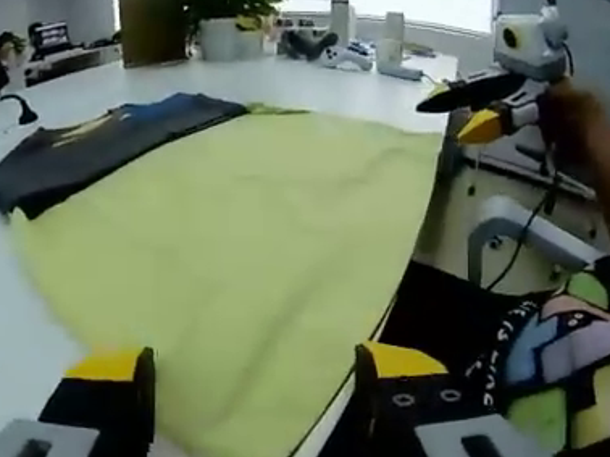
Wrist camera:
sensor-to-spot at (x=221, y=241) distance = 0.196 metres.
camera depth of the spot at (x=359, y=123) = 0.393 metres.
lens-to-spot at (x=221, y=57) distance = 0.892 metres.
the spot at (x=525, y=373) depth (from camera) = 0.164 metres.
spatial distance the spot at (x=213, y=446) to the spot at (x=221, y=57) = 1.007 metres.
the spot at (x=213, y=446) range from camera = 0.100 metres.
